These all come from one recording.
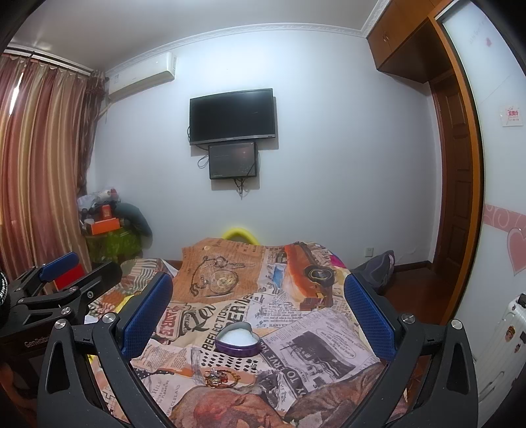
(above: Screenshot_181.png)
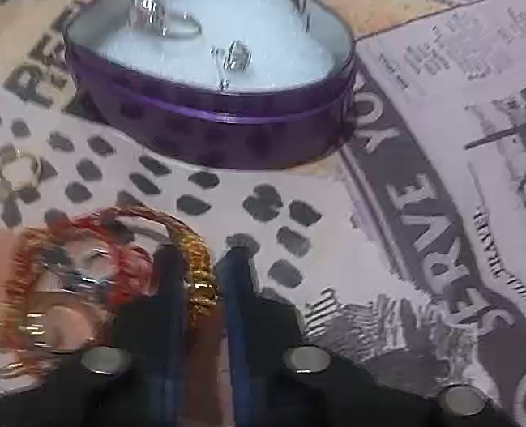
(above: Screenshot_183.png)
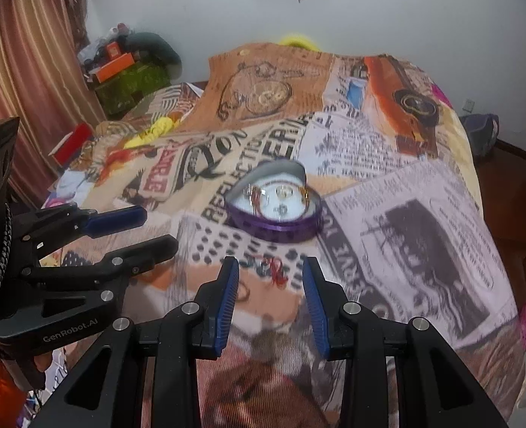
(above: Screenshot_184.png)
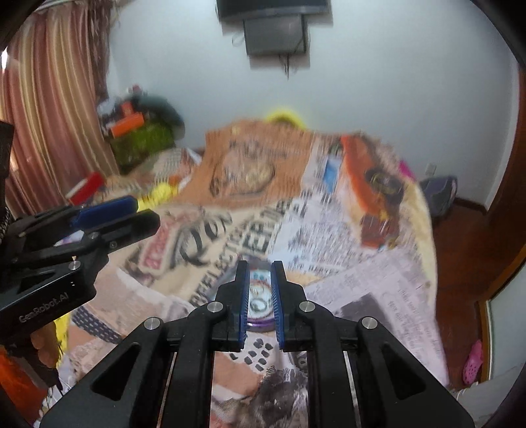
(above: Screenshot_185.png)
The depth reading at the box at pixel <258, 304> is 0.24 meters.
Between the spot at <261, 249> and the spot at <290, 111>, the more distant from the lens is the spot at <290, 111>.
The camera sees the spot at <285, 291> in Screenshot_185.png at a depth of 0.09 meters.
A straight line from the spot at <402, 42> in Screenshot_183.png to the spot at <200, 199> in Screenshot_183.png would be 0.11 meters long.
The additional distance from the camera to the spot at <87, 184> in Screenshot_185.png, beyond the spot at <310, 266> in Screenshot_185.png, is 0.61 meters.
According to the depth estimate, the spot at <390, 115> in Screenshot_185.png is 1.02 meters from the camera.
